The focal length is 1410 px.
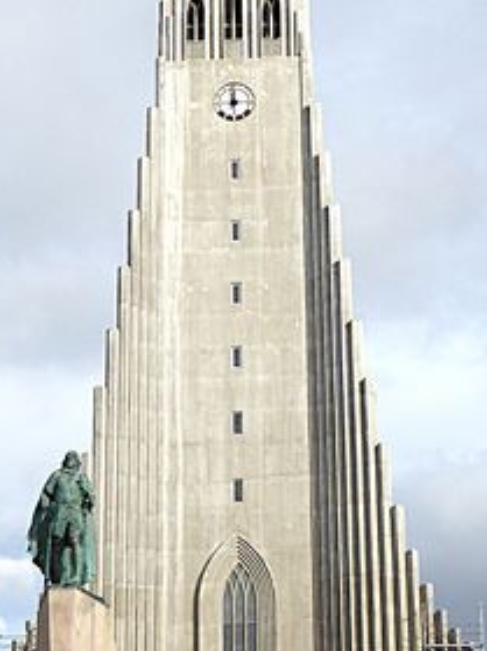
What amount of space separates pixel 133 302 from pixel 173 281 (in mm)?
2067

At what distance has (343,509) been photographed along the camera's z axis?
52.0 metres

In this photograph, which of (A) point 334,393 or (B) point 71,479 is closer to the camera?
(B) point 71,479

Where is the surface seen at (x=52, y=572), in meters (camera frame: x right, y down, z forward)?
(-3.22, 4.18, 23.83)

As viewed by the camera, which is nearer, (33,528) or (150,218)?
(33,528)

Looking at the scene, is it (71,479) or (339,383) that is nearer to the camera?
(71,479)

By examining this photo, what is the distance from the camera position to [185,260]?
56.8 metres

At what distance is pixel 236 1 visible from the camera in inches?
2446

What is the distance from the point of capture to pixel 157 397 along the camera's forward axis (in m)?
54.3

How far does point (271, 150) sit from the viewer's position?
2291 inches

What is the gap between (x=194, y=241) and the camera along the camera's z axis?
57089mm

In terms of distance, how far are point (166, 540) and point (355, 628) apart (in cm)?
777

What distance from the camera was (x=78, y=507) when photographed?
2450 centimetres

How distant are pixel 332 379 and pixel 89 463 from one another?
971 cm

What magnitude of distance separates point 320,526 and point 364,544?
2072 millimetres

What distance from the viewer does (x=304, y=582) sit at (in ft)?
171

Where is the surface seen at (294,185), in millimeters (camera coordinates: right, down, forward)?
(2098, -5687, 57422)

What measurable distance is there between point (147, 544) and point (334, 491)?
7.23 meters

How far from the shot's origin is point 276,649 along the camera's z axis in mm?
51728

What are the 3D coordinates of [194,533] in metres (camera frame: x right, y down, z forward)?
(-1.85, 7.86, 53.26)

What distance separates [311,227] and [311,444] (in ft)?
29.5
